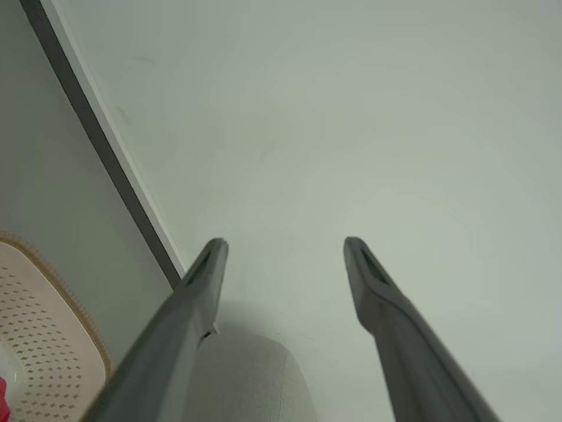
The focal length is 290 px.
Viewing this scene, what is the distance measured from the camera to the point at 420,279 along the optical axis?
691 mm

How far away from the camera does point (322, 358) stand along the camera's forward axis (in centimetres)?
88.6

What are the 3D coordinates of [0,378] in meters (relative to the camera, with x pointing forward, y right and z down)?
(0.325, -0.352, 0.209)

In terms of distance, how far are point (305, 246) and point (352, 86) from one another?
0.357 metres

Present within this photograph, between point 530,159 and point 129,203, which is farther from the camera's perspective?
point 129,203

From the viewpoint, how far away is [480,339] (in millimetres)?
765

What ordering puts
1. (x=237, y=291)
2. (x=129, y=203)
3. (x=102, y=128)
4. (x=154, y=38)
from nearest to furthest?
(x=154, y=38) → (x=102, y=128) → (x=129, y=203) → (x=237, y=291)

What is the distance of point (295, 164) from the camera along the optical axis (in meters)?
0.587

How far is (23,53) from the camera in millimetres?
484

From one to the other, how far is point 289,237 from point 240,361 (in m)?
0.304

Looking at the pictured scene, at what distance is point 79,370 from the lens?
0.386 meters

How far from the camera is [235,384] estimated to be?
1.910 ft

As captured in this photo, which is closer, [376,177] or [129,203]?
[376,177]

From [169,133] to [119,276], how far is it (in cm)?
33.5

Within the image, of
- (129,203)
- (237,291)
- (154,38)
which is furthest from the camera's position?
(237,291)

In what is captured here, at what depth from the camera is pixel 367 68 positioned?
1.610ft

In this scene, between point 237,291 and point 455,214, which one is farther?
point 237,291

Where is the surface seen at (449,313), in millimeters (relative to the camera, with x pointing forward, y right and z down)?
(733, 444, 269)

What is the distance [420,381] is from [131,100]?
2.124ft

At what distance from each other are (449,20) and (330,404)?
1168 mm

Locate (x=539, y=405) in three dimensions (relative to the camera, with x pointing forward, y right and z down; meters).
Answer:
(0.882, 0.867, 0.651)

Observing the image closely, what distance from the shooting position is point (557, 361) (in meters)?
0.771

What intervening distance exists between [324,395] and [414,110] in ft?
3.208
